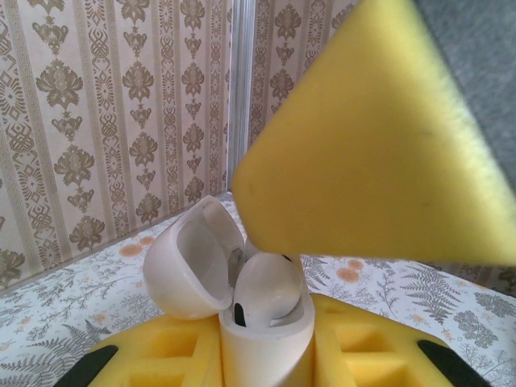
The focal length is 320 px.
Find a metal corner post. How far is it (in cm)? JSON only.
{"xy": [240, 81], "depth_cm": 80.1}
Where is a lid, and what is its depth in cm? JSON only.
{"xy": [181, 266], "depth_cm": 5.9}
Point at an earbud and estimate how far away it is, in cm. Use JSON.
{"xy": [270, 286], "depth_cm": 6.7}
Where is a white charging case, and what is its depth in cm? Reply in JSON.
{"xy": [262, 351], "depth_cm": 6.0}
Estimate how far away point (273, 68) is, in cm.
76.1
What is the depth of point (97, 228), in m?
0.61
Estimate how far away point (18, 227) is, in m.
0.50
